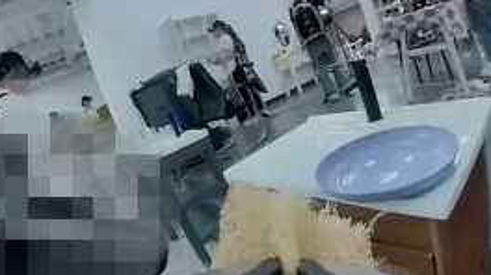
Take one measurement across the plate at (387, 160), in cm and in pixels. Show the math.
Real span ≈ 23.3 cm
Opposite edges: (314, 173), (458, 155)
Span in the image = sqrt((458 - 314)^2 + (173 - 155)^2) = 145 px
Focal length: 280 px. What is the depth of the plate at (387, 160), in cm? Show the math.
Depth = focal length * real span / span in the image = 280 * 23.3 / 145 = 45.0 cm
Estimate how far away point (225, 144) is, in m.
3.122
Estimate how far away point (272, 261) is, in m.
0.101
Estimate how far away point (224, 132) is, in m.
3.099
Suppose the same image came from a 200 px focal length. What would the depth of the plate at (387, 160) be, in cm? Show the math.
Depth = focal length * real span / span in the image = 200 * 23.3 / 145 = 32.1 cm
